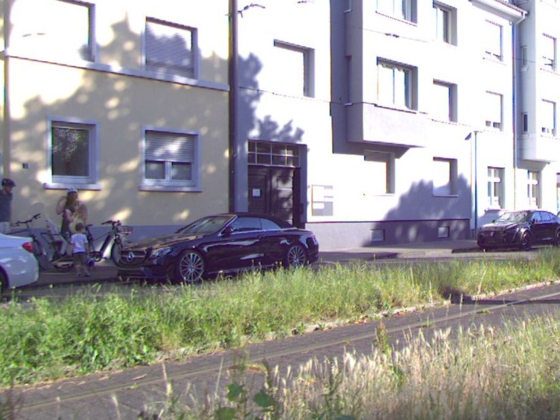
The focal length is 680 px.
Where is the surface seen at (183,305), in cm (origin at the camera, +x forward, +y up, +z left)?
(765, -100, 103)

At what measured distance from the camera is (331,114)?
22888mm

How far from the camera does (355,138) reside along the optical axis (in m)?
23.2

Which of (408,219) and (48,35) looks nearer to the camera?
(48,35)

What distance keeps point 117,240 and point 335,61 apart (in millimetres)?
10362

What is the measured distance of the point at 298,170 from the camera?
22304mm

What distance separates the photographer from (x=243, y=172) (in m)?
20.4

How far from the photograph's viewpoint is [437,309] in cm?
984

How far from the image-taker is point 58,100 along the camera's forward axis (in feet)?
55.7

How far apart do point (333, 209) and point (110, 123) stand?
26.9 feet

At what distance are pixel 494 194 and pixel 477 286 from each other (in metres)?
20.3

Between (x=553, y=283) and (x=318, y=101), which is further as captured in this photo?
(x=318, y=101)

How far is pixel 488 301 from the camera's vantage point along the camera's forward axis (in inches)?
417

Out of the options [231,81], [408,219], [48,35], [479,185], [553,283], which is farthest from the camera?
[479,185]

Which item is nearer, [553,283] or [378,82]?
[553,283]

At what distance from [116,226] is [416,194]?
13223 millimetres

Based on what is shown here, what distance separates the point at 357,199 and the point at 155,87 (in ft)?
27.5

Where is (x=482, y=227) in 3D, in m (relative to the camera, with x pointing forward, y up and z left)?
(24.21, -0.62, -7.46)

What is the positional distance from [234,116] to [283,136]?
1.84 metres

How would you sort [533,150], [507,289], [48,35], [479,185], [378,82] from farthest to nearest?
[533,150] > [479,185] > [378,82] > [48,35] > [507,289]

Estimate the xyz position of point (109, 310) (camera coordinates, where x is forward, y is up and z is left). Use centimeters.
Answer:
(703, -96, 166)

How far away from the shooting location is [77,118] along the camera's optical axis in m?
17.3

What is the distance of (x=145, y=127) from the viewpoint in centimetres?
1853
